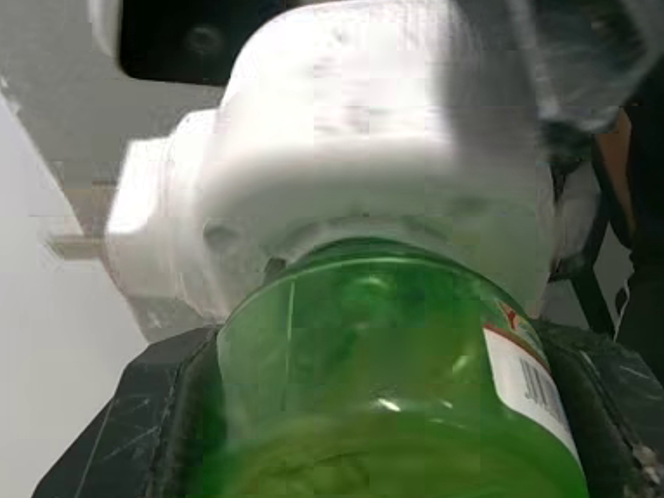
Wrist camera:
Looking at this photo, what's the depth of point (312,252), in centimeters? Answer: roughly 8.3 cm
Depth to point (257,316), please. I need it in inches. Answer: roughly 3.1 in
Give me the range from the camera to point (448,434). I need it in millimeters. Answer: roughly 65 mm
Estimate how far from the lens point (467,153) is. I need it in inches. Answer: roughly 3.3 in
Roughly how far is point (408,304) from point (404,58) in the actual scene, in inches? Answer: roughly 1.4 in
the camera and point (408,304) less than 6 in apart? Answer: yes
